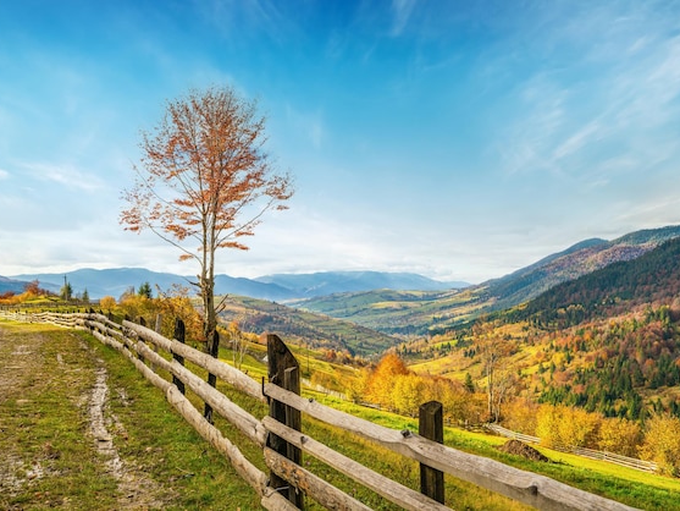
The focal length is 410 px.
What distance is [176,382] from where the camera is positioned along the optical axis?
37.7 feet

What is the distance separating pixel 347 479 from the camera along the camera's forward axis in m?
8.98

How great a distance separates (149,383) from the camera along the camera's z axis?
14.1 meters

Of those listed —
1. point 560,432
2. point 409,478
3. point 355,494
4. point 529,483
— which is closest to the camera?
point 529,483

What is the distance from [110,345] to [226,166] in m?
11.7

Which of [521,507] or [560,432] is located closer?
[521,507]

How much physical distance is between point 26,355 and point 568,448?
254 ft

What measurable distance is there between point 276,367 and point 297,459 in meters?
1.42

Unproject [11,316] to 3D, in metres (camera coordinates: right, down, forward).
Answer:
(-48.96, 9.02, 61.44)

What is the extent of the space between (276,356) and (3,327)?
155 ft

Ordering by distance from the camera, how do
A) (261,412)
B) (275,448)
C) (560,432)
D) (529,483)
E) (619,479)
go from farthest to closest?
(560,432)
(619,479)
(261,412)
(275,448)
(529,483)

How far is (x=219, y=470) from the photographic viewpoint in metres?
7.58

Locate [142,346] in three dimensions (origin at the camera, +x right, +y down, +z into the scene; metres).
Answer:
(-7.44, 3.43, 15.46)

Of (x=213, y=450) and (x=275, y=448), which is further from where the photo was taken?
(x=213, y=450)

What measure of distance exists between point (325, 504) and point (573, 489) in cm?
329

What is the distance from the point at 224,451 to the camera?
26.5ft

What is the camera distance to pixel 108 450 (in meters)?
8.12

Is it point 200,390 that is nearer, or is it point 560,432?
point 200,390

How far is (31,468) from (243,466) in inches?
140

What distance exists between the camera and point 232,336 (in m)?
54.6

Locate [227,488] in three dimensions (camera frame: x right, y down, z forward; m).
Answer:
(-1.88, 3.91, 6.88)

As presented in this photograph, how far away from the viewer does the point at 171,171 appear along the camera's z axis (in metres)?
20.1

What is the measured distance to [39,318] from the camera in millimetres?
50908
